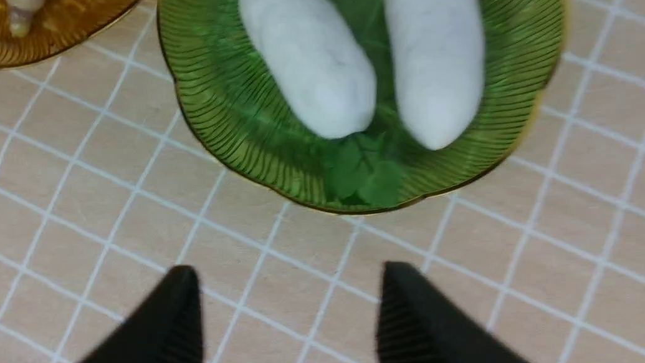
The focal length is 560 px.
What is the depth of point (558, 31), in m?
0.344
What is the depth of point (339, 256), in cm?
36.3
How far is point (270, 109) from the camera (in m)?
0.382
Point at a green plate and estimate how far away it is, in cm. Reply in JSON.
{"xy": [366, 173], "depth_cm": 33.3}
